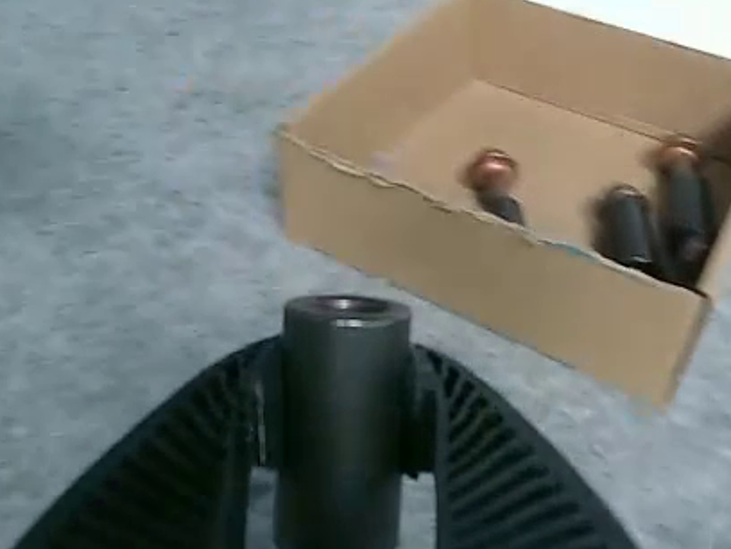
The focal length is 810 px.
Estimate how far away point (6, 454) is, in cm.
23.2
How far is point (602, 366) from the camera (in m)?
0.259
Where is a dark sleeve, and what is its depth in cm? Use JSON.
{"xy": [339, 415], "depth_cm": 11.5}
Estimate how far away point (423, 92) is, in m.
0.368
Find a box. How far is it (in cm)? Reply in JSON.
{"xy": [384, 216], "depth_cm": 27.5}
